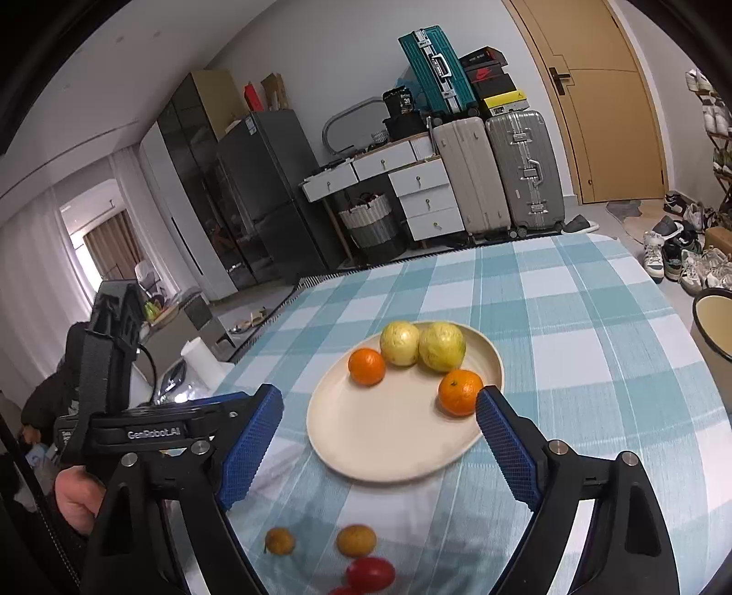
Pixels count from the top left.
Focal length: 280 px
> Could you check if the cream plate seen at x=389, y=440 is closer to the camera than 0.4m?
yes
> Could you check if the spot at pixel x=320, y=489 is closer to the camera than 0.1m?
no
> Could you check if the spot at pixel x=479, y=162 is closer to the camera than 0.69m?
no
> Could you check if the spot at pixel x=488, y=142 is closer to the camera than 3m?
yes
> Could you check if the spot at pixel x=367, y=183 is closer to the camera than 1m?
no
